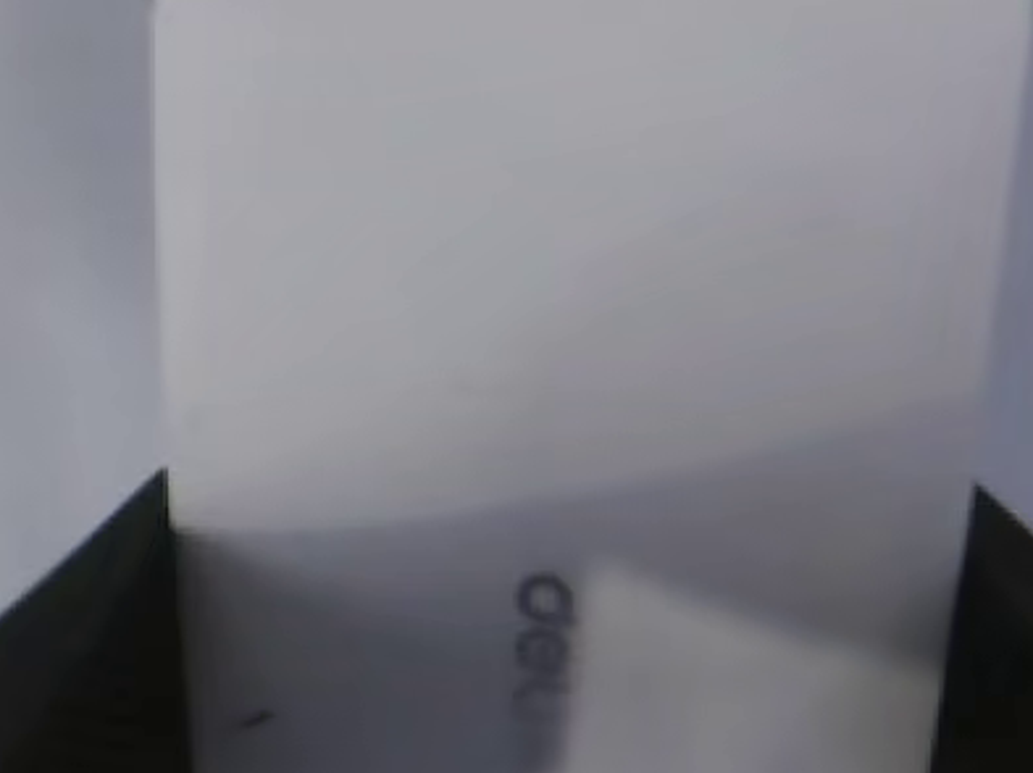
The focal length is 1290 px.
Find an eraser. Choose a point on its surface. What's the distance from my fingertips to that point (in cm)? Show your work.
Where the fingertips would meet: at (548, 540), depth ≈ 12.1 cm
Eraser: at (582, 214), depth ≈ 9.4 cm
Ahead = object depth - fingertip depth = 9.4 - 12.1 = -2.7 cm
Right of the fingertips ≈ 0.3 cm
Down from the fingertips ≈ -3.0 cm
Straight-line distance = √(ahead² + right² + down²) = √((-2.7)² + 0.3² + (-3.0)²) = 4.0 cm
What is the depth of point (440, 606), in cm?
10.1
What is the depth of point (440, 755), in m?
0.105
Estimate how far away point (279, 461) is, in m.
0.099
